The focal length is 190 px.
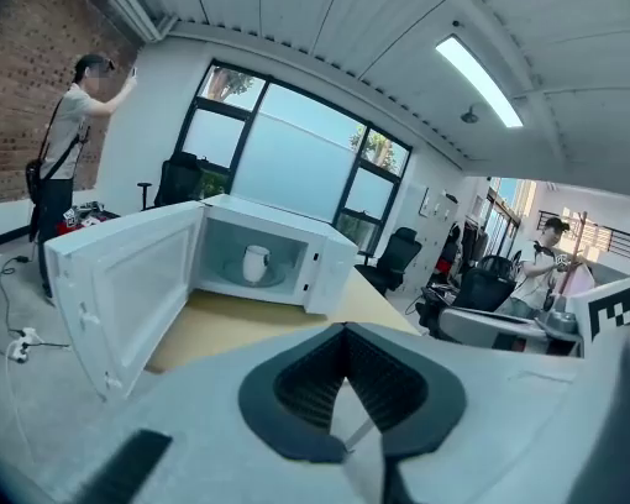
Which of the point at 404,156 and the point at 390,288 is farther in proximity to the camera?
the point at 404,156

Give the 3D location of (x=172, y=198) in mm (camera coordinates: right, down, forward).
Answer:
(-1768, -622, 1975)

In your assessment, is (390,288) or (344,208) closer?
(390,288)

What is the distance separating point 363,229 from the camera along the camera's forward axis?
3.109 m

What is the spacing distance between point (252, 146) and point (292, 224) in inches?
97.15

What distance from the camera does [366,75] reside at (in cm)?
180.2

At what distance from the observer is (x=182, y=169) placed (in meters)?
1.883

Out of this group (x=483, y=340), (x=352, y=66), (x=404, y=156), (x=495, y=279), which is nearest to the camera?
(x=483, y=340)

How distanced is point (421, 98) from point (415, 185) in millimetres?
1304

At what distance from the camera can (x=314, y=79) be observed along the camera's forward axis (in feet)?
6.500

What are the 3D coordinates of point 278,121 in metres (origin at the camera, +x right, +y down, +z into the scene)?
(-0.567, -1.867, 2.325)

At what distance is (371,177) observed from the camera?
2.837 m

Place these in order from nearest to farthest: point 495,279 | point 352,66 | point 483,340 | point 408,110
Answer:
point 483,340 < point 495,279 < point 352,66 < point 408,110

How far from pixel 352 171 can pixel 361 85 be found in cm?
128.8

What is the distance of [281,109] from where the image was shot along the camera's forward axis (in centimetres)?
226.8

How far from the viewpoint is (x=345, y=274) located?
1.819ft

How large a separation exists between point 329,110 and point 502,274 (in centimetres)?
297.7

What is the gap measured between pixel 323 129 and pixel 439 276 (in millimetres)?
3445

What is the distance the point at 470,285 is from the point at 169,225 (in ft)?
5.194

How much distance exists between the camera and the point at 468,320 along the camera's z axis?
13.7 cm

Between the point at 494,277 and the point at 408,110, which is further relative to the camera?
the point at 408,110

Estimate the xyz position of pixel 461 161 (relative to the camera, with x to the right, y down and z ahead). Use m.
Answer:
(2.757, -1.704, 2.658)

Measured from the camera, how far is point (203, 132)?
2189mm
